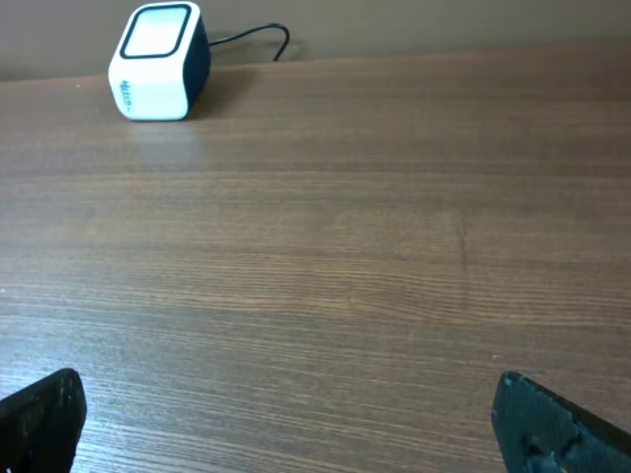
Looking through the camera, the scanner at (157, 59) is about 0.441m away.
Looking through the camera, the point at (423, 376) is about 0.248m away.
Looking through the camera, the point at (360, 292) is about 0.291m away.
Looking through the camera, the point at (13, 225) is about 0.371m away.
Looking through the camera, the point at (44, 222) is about 0.370m away.
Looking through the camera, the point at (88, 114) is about 0.505m away.
